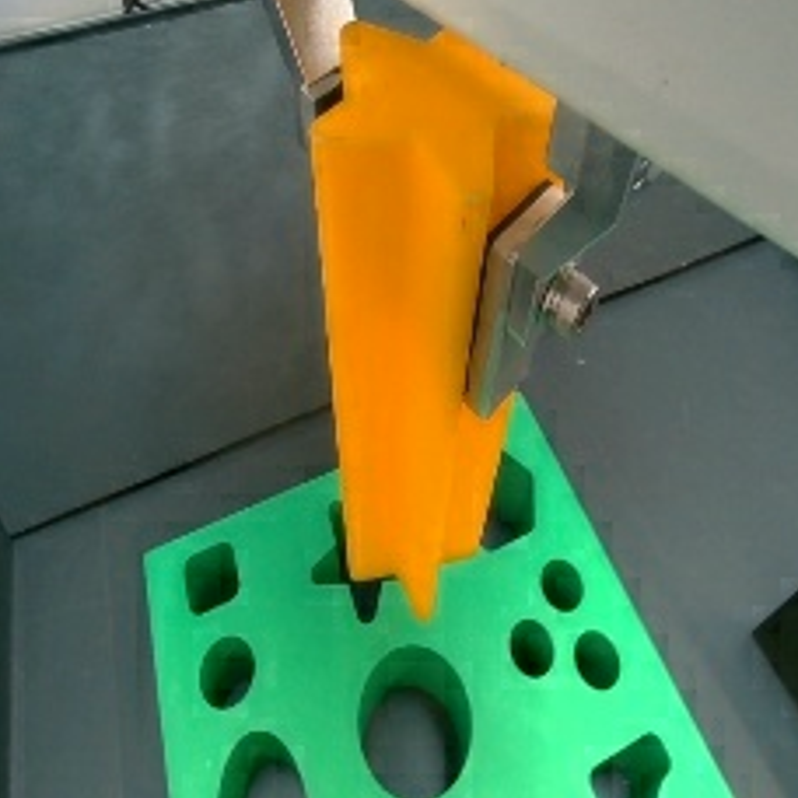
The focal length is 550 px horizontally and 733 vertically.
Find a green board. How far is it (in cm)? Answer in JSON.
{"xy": [274, 715], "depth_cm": 25.2}
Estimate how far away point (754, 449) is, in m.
0.378
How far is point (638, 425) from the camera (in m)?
0.388
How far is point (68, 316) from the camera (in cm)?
33.6
